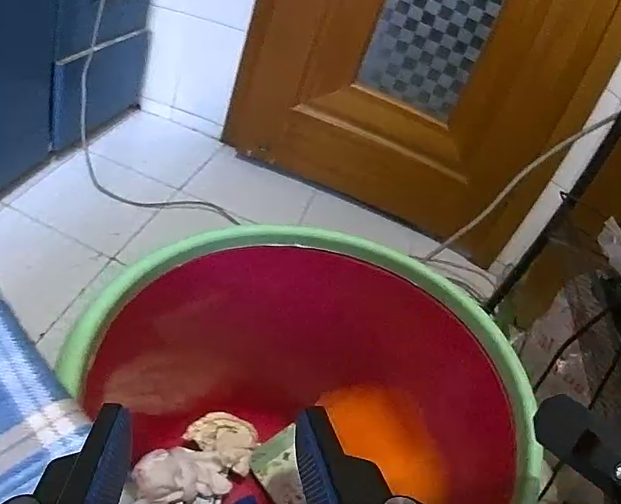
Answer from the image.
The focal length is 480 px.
**Question:** Where along the depth axis is the spot at pixel (540,463), counting from the camera?
a) 337 millimeters
b) 213 millimeters
**Answer:** b

**Question:** Where along the depth axis is the spot at pixel (14,197), counting from the camera?
a) 1620 millimeters
b) 932 millimeters
**Answer:** b

**Question:** Where along the depth axis is the spot at pixel (32,23), counting from the camera?
a) 745 millimeters
b) 349 millimeters
**Answer:** a

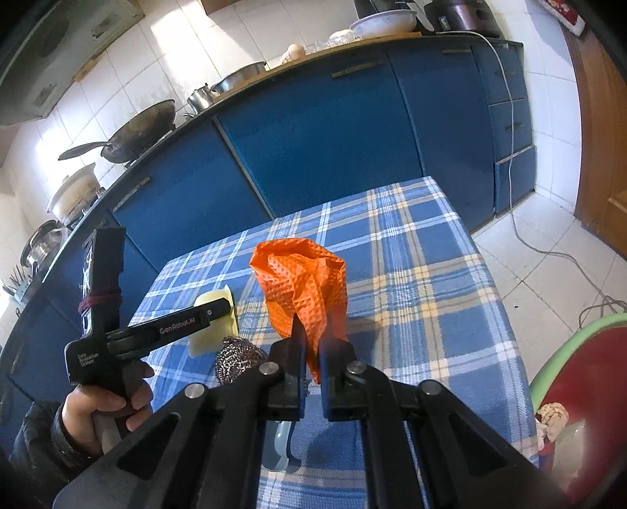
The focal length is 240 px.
**Question:** Where along the depth axis is the spot at pixel (125,143), counting from the camera?
a) 259 millimeters
b) 728 millimeters
c) 516 millimeters
d) 365 millimeters
**Answer:** c

**Question:** Where along the depth axis is the spot at pixel (233,365), counting from the camera?
a) 98 millimeters
b) 62 millimeters
c) 39 millimeters
d) 155 millimeters
**Answer:** d

**Question:** Where along the depth axis is the spot at pixel (222,271), counting from the camera?
a) 165 millimeters
b) 339 millimeters
**Answer:** b

